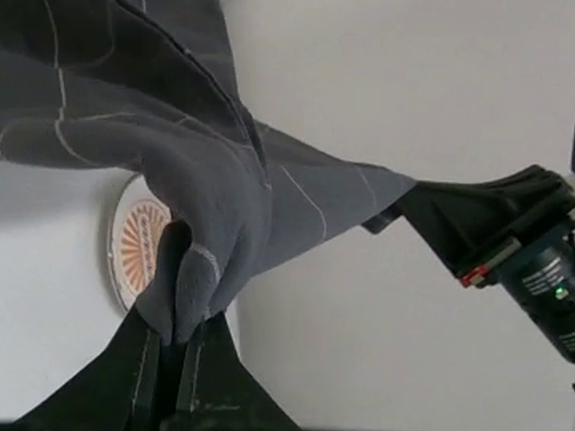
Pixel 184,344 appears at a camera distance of 4.5 in.
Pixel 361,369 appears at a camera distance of 38.7 in.
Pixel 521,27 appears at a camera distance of 34.8 in.
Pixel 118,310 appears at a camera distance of 26.8 in.
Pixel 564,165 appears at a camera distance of 34.3 in.
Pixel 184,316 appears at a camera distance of 5.0 in.
